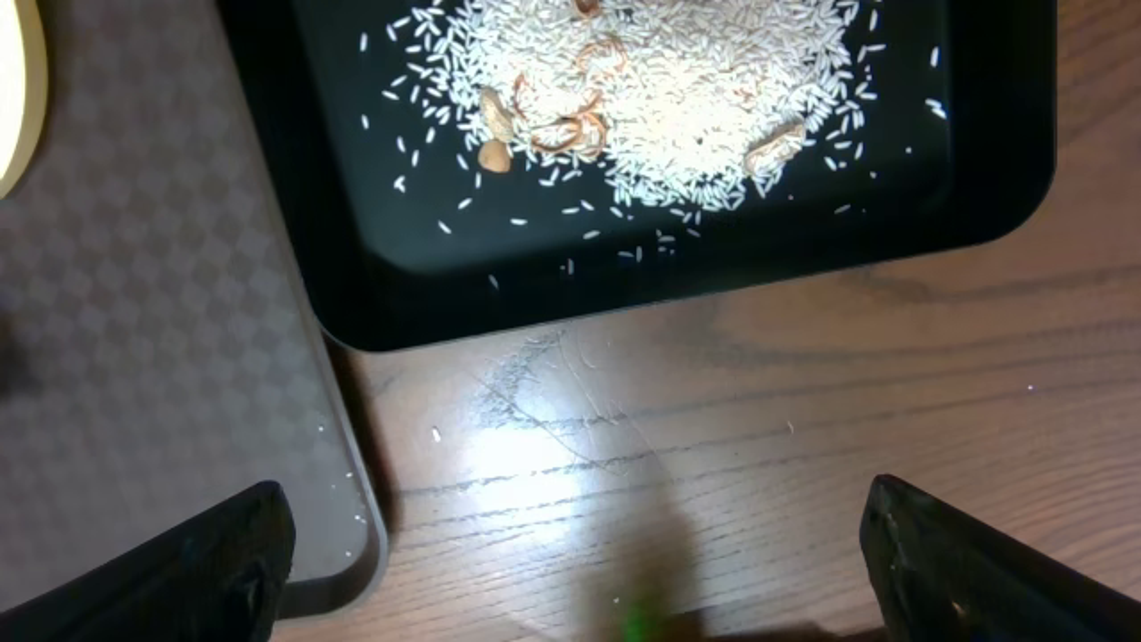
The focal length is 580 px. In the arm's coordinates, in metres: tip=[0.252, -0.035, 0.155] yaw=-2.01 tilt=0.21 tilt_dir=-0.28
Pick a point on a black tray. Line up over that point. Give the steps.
Black tray: pixel (402, 293)
Going straight down, the gripper lands at: (579, 329)
Error right in the picture ~ -0.080 m
Error up in the picture ~ 0.009 m
Picture right, in the arm's axes = (cos(yaw), sin(yaw)) = (cos(-2.01), sin(-2.01)) = (-0.425, -0.905)
Picture up, in the arm's axes = (-sin(yaw), cos(yaw)) = (0.905, -0.425)
Move = error right * picture right + error up * picture up = -0.080 * (-0.425, -0.905) + 0.009 * (0.905, -0.425) = (0.042, 0.069) m
Goal = tip + move = (0.252, -0.035) + (0.042, 0.069) = (0.294, 0.034) m
Distance to move = sqrt(0.042**2 + 0.069**2) = 0.081 m
Already lined up (within 0.02 m)? 0.081 >= 0.02, so no
